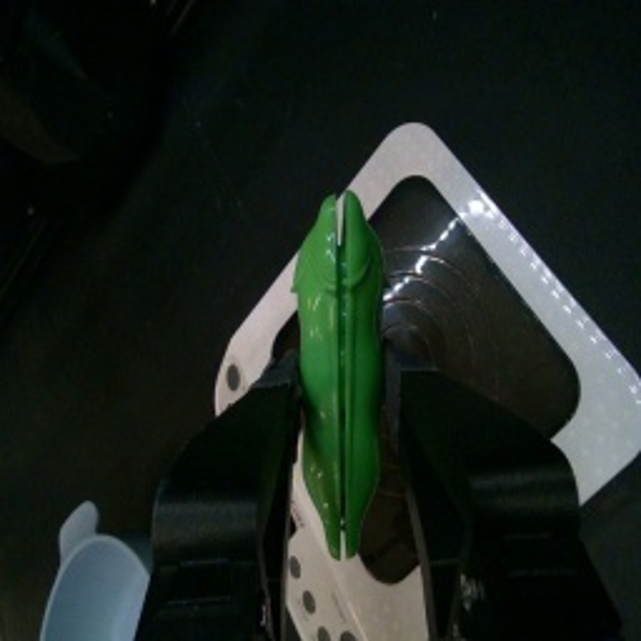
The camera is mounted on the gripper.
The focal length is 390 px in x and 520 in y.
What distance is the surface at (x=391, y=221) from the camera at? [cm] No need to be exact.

21

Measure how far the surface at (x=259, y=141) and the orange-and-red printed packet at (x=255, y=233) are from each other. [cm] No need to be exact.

Not in frame

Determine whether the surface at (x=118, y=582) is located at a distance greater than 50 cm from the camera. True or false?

False

